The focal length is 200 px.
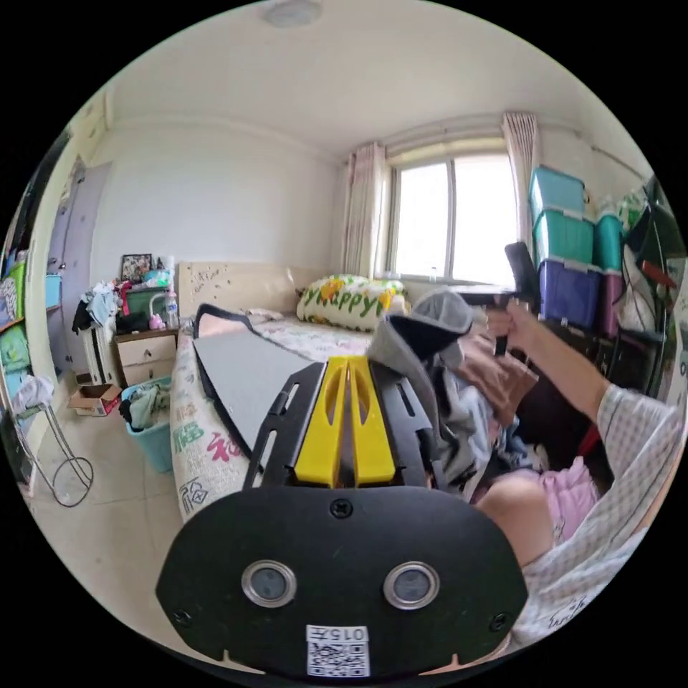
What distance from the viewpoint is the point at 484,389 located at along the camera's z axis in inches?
22.32

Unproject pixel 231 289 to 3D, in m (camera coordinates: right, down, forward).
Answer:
(-1.224, -0.658, 1.896)

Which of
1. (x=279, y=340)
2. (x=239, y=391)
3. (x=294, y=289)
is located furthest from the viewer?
(x=294, y=289)

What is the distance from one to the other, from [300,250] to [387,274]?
116.2 centimetres

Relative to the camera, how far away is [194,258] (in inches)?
63.08

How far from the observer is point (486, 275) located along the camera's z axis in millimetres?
1610

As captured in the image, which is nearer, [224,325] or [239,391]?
[239,391]

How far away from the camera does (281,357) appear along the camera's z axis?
97.0cm

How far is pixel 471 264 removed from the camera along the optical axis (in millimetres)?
1693

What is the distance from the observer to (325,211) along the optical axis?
2425 millimetres

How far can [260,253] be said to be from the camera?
6.778 ft

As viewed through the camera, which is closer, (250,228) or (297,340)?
(297,340)

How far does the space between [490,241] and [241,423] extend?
7.665 feet

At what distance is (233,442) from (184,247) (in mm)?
2190

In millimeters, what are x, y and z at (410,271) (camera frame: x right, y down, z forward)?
(757, -928, 2201)

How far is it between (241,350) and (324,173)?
110.63 inches

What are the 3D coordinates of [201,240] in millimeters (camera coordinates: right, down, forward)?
(-1524, -1157, 1594)

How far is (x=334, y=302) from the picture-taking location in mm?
1835

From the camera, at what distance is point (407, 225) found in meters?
2.096

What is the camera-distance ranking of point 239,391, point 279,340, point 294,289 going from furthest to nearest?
point 294,289 → point 279,340 → point 239,391

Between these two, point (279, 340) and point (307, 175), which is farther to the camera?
point (307, 175)

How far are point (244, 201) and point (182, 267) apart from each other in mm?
1020

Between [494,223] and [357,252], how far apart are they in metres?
1.576
